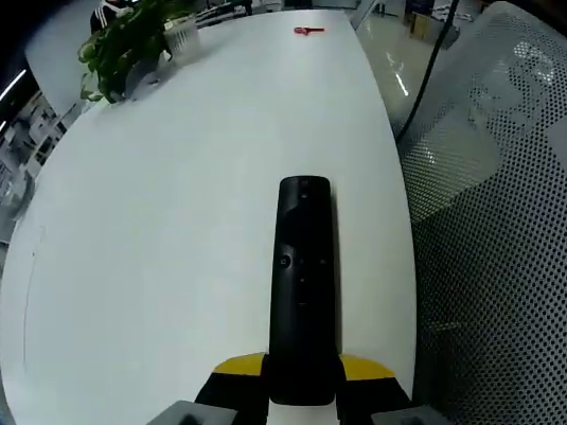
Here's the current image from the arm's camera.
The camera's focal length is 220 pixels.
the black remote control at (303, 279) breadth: 3.5 centimeters.
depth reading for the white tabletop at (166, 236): 16.8 centimeters.
